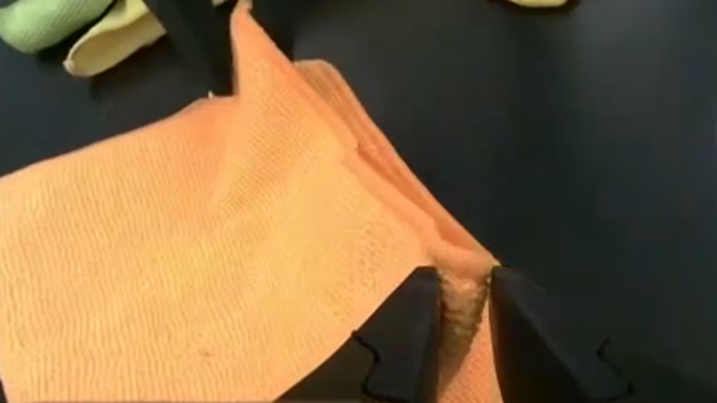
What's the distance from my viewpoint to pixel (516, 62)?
Around 267 mm.
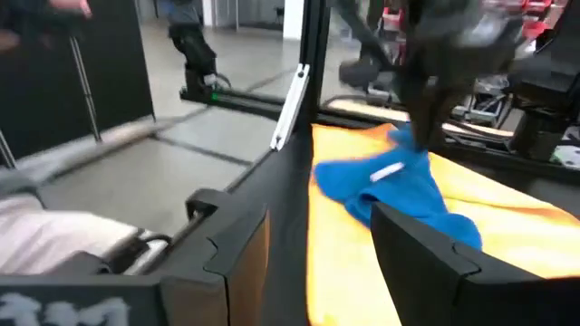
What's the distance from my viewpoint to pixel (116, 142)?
Around 2071 mm.
